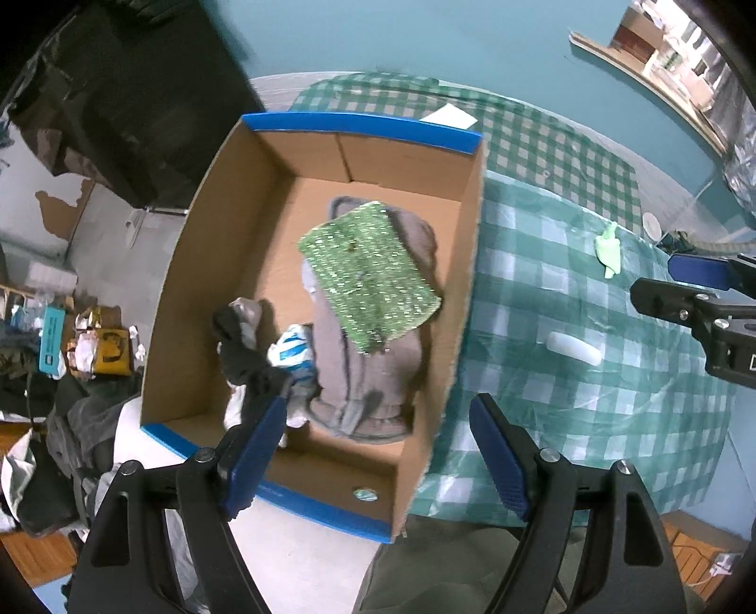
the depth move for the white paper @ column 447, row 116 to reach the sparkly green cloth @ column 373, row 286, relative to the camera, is closer
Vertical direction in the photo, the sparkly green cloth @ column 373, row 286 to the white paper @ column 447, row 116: up.
